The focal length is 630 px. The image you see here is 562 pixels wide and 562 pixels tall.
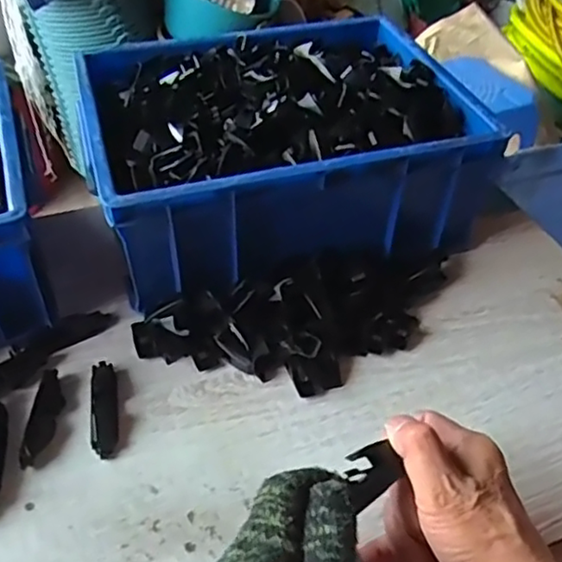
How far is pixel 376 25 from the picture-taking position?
2.290 feet

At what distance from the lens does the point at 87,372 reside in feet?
1.646

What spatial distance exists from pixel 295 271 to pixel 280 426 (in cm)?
14.0

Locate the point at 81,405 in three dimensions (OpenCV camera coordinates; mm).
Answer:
(-152, 95, 478)

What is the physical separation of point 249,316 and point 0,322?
0.199 metres

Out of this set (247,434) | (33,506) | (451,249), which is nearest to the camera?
(33,506)

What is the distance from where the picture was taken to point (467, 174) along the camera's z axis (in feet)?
1.835

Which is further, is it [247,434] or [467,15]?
[467,15]

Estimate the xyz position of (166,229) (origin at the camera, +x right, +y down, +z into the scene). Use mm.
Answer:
(-89, -40, 491)

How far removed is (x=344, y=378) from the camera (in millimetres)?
505

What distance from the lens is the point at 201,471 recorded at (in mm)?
442

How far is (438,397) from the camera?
49.5 centimetres

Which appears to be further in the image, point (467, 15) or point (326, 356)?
point (467, 15)

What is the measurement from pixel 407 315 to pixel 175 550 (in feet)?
0.879

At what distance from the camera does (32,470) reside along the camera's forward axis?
0.440 metres

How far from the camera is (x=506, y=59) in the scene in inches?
62.02

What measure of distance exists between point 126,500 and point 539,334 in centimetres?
35.8

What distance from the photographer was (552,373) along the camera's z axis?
1.673 feet

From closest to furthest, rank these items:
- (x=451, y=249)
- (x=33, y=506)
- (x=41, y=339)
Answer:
(x=33, y=506), (x=41, y=339), (x=451, y=249)

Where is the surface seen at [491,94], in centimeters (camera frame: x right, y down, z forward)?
(49.0, -43.4, 149.4)

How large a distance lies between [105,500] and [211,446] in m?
0.081

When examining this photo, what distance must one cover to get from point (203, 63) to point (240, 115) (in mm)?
82

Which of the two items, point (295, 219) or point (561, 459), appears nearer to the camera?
point (561, 459)
